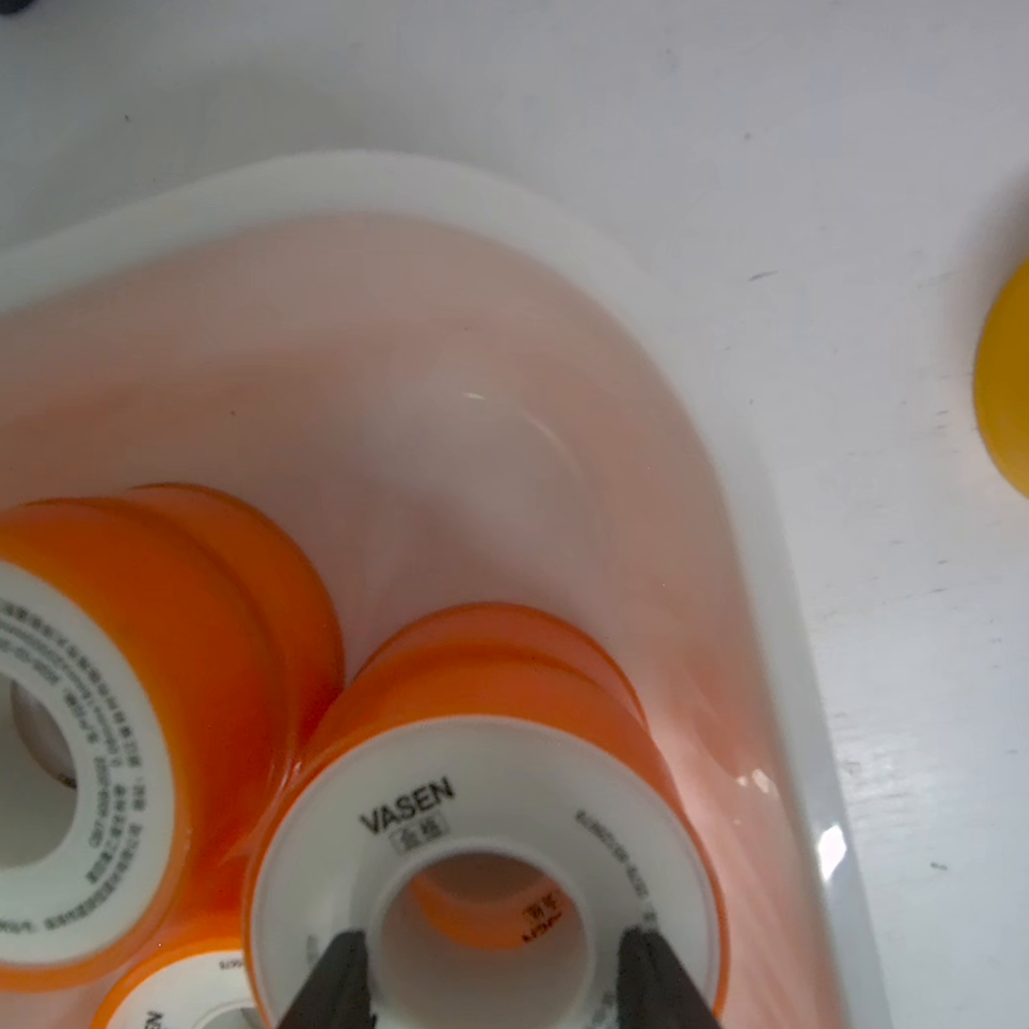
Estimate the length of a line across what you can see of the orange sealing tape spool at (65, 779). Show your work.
Physical span ~ 6.9 cm
Endpoints: (21, 508), (98, 976)
Apparent span = sqrt((98 - 21)**2 + (976 - 508)**2) = 474 px
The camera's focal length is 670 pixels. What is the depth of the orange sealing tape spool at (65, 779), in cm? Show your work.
Depth = focal length * physical span / apparent span = 670 * 6.9 / 474 = 9.8 cm
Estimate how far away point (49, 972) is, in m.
0.106
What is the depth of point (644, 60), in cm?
12.4
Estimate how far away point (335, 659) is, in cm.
13.7
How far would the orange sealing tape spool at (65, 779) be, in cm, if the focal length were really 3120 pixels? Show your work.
Depth = focal length * physical span / apparent span = 3120 * 6.9 / 474 = 45.4 cm
